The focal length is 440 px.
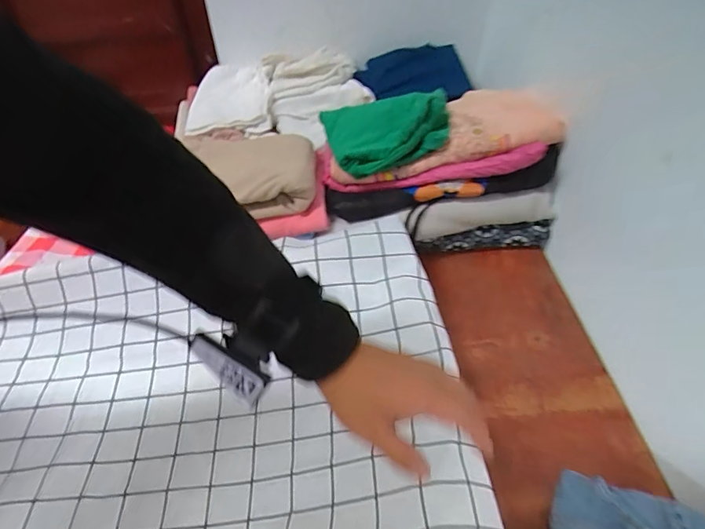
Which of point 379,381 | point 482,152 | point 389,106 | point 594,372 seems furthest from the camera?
point 389,106

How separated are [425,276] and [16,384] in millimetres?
574

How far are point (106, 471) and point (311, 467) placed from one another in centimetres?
24.2

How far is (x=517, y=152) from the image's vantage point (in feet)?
2.07

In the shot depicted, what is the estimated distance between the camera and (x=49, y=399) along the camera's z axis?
571mm

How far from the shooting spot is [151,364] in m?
0.59

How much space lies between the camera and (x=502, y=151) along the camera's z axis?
2.103 feet

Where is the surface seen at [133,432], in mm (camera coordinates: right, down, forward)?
(-270, 208, 540)

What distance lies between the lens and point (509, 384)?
0.58 m

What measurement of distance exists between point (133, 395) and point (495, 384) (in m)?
0.48

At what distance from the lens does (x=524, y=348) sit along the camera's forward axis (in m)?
0.61

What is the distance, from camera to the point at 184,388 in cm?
57.1

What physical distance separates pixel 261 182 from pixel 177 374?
12.26 inches

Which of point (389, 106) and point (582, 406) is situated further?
point (389, 106)

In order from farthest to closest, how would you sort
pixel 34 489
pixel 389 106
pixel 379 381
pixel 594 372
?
pixel 389 106, pixel 594 372, pixel 34 489, pixel 379 381

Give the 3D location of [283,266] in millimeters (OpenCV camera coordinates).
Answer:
(-54, 2, 344)

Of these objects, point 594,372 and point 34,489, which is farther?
point 594,372

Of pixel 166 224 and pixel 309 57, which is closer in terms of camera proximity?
pixel 166 224

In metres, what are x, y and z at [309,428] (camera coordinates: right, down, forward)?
(-0.050, 0.193, 0.514)

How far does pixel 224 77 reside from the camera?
1030mm

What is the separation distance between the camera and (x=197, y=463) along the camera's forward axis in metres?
0.51

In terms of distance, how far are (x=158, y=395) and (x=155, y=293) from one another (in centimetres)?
14.7

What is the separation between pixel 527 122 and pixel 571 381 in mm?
437
